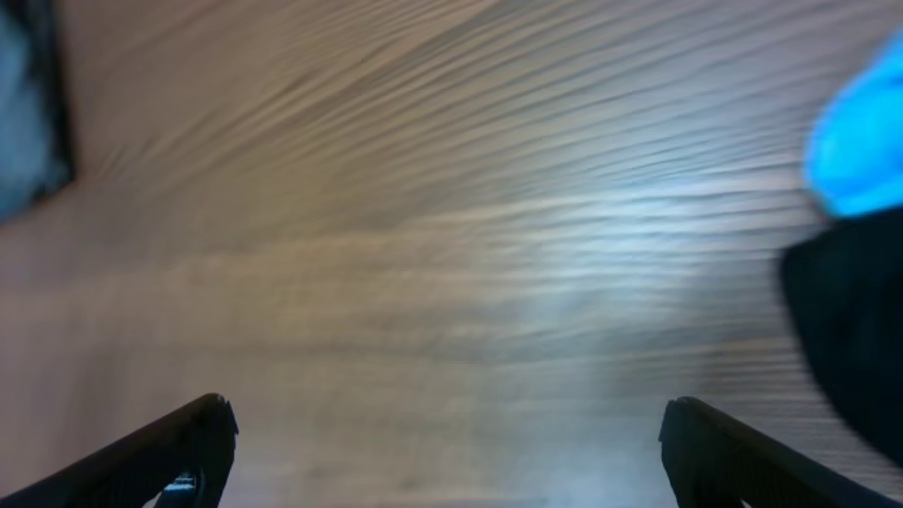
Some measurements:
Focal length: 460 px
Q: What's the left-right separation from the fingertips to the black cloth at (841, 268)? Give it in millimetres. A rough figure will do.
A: Centering the tool tip on the black cloth at (841, 268) calls for a sideways translation of 157 millimeters to the right.
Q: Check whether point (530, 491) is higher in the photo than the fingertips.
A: No.
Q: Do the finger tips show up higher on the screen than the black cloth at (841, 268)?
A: No.
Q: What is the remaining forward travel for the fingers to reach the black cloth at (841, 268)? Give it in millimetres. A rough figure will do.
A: The fingertips would draw even with the black cloth at (841, 268) after a forward move of 92 millimeters.
